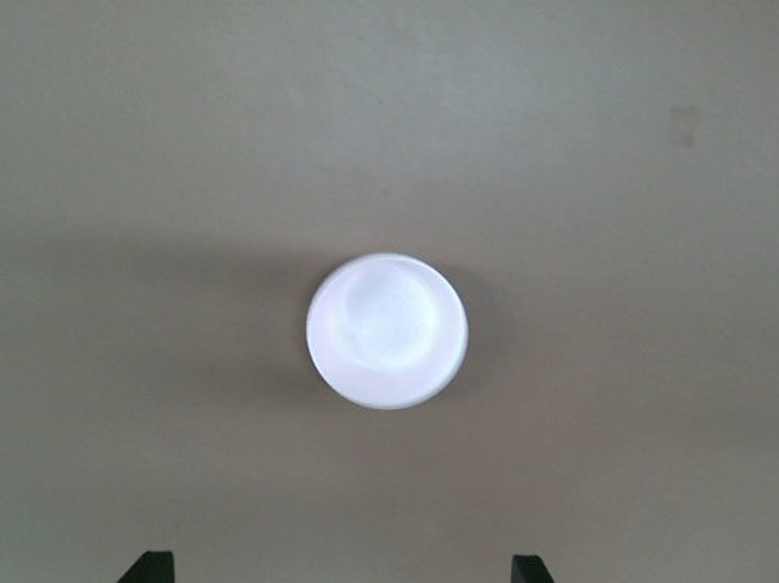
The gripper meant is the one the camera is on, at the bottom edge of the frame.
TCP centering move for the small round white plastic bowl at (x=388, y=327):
1.5cm to the right and 5.3cm up.
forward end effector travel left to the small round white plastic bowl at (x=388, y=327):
31.2cm.
